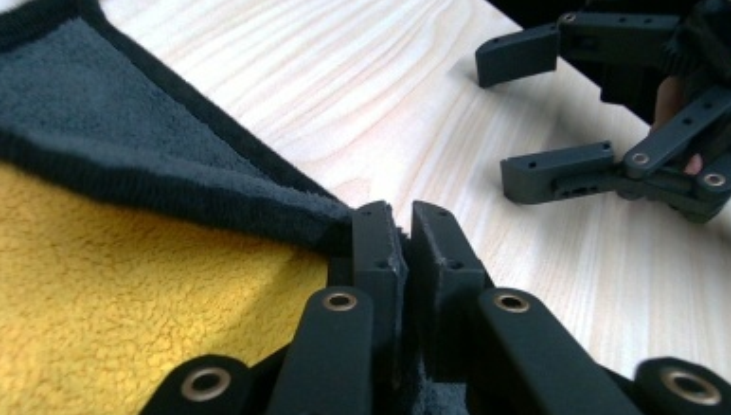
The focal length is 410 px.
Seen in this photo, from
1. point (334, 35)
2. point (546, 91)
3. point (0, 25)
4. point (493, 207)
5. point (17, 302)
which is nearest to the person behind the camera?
point (17, 302)

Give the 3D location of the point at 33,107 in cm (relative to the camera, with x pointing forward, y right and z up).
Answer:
(10.4, -8.5, 2.6)

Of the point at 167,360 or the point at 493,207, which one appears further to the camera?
the point at 493,207

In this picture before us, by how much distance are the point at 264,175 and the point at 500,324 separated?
93 millimetres

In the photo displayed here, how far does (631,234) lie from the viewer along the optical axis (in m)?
0.205

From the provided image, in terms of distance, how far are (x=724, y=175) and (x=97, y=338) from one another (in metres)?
0.190

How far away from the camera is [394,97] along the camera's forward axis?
18.9cm

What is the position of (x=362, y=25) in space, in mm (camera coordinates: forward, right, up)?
(210, -2, 93)

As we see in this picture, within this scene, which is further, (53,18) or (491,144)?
(491,144)

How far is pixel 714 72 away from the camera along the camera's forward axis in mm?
159

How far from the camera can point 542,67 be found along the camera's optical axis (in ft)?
0.700

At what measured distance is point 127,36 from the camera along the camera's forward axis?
0.139 m

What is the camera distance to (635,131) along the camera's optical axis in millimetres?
271

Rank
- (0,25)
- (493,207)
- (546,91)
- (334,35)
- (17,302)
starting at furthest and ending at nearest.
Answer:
1. (546,91)
2. (334,35)
3. (493,207)
4. (0,25)
5. (17,302)

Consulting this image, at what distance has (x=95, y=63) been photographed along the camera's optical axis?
130 mm

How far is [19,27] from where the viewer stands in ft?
0.400

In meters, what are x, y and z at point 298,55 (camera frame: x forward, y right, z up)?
(0.177, -0.029, 0.065)

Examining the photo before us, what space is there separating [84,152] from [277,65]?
9.4 centimetres

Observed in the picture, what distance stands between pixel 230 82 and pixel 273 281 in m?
0.082

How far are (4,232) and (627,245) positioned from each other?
237mm

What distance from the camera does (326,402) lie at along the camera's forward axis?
48 mm

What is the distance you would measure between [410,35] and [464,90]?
0.043m

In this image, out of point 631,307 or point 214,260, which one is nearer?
point 214,260
